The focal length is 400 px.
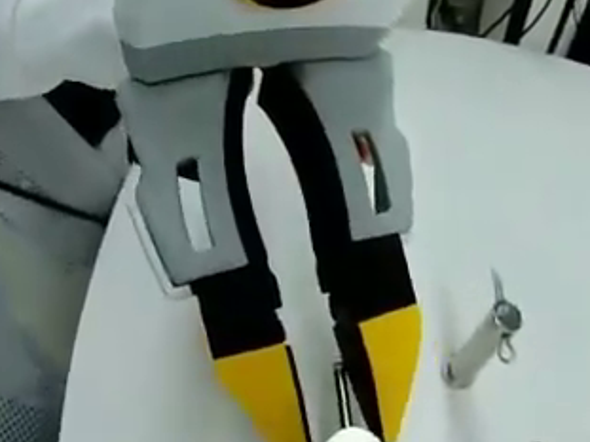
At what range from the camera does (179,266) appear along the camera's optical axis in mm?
104

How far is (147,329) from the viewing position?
8.08 inches

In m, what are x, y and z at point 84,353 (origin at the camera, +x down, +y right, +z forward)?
(0.067, -0.122, 0.197)

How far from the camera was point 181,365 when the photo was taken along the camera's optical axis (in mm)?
190

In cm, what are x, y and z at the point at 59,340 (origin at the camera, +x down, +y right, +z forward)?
(6.8, -15.7, 22.4)

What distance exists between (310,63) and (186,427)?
16.4 centimetres

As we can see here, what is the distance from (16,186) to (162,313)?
134 mm

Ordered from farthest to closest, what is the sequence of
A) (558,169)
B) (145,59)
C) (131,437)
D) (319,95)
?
(558,169) > (131,437) > (319,95) > (145,59)

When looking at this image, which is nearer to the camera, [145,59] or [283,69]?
[145,59]

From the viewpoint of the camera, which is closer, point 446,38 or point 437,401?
point 437,401

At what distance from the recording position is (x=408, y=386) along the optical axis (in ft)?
0.37

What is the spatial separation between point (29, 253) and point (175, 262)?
185mm

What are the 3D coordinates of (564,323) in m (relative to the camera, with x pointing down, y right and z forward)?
(0.052, 0.157, 0.191)

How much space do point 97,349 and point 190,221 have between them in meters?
0.10

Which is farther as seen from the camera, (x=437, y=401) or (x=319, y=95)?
(x=437, y=401)

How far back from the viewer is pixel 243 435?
165 mm

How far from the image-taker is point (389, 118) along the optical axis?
0.12 metres

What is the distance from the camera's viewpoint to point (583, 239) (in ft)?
0.76

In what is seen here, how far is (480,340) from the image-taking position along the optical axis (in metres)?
0.14

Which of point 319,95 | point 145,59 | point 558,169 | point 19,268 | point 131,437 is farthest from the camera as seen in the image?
point 558,169

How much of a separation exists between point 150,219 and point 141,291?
0.439ft

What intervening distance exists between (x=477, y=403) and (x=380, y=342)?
9.9 centimetres

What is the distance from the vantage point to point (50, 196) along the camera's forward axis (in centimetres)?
23.9
